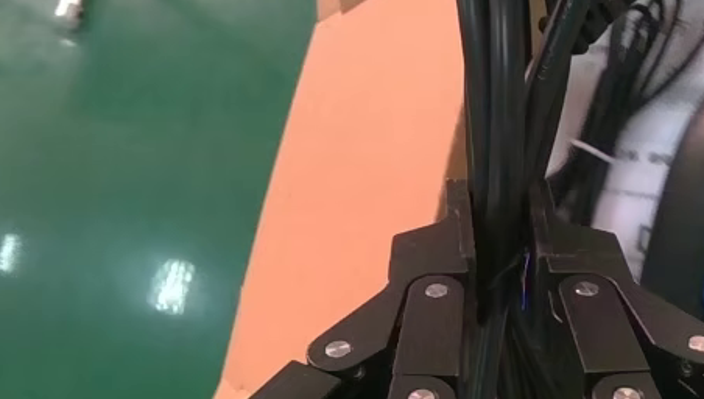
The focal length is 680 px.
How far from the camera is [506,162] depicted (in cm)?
14.5

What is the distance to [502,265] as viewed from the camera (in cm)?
14.9

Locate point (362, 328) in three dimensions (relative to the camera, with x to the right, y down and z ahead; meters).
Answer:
(0.002, 0.022, 0.115)

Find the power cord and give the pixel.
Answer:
[500,50]

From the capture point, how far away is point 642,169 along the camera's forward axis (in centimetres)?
24.3

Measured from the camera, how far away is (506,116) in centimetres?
14.3

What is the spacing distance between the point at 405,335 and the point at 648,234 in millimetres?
157

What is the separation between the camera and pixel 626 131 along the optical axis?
251 millimetres

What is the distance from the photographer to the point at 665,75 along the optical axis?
24.7cm

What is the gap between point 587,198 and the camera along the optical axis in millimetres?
251

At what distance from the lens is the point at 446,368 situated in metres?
0.099

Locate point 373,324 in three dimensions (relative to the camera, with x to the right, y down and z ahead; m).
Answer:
(0.004, 0.021, 0.115)
